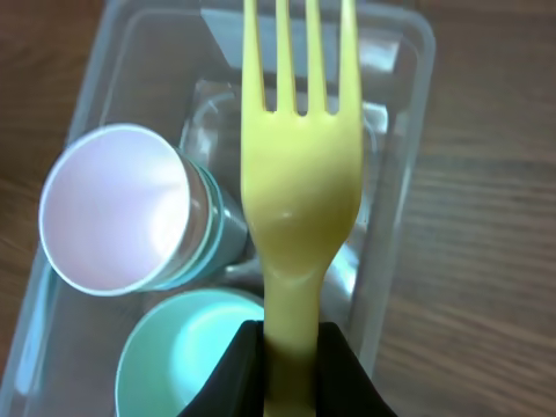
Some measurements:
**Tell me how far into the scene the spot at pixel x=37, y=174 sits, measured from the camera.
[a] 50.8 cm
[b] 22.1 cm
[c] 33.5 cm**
c

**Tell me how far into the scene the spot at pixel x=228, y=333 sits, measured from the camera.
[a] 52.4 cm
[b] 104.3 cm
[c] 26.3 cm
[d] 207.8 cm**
c

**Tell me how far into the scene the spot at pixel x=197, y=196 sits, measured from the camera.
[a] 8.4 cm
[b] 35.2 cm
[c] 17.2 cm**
c

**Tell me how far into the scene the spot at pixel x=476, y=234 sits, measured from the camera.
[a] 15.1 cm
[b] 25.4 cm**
b

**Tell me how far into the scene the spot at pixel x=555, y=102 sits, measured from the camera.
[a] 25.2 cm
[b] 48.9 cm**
a

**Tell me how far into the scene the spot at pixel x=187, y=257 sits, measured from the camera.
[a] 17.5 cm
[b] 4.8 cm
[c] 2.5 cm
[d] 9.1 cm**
a

